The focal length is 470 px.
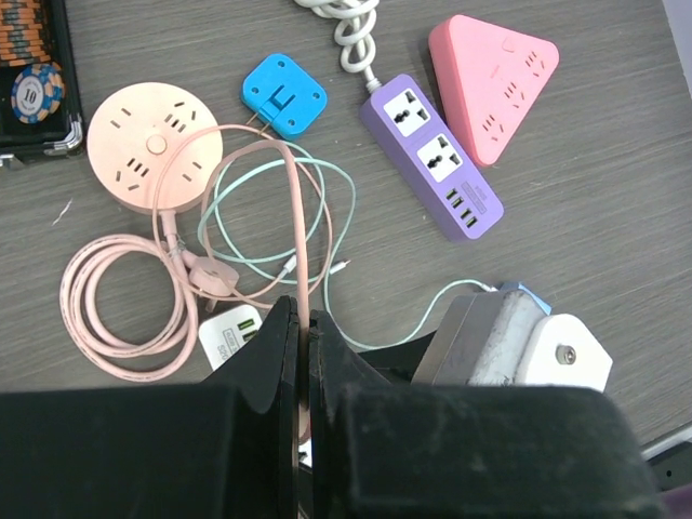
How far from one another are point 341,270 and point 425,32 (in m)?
0.25

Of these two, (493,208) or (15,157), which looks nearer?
(15,157)

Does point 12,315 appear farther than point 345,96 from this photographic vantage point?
No

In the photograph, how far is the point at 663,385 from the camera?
51.7 cm

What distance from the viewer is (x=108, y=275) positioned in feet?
1.18

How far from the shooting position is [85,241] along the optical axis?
356mm

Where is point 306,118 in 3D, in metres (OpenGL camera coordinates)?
(-0.034, 0.121, -0.399)

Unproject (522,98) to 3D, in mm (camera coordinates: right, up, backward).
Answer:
(167, 153, -454)

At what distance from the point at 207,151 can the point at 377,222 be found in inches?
6.43

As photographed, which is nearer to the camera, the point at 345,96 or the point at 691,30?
the point at 345,96

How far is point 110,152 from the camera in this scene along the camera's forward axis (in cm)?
34.0

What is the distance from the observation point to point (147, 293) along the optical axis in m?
0.37

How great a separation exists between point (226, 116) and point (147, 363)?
0.22 metres

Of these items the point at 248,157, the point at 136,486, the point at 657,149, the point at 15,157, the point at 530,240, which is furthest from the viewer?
the point at 657,149

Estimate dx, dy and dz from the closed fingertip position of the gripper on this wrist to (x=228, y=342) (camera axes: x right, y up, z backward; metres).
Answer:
(-0.078, -0.045, -0.205)

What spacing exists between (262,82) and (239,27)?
0.210 feet

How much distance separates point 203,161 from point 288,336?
28.4 cm

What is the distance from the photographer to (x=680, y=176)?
54.9 centimetres

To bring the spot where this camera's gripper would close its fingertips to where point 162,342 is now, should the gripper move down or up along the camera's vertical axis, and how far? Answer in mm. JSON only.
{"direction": "down", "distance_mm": 46}

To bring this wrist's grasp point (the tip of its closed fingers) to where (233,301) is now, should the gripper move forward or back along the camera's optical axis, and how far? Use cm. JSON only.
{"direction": "forward", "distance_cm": 23.6}

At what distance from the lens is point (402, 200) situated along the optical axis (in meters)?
0.44

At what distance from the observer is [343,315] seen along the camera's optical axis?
415 millimetres

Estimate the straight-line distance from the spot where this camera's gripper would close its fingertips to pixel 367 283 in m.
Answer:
0.28

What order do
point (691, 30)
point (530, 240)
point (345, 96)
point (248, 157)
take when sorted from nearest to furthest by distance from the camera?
point (248, 157), point (345, 96), point (530, 240), point (691, 30)

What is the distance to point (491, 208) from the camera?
0.43 metres

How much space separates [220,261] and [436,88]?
268mm

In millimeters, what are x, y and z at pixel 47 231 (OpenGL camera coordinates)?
(-233, 21, -348)
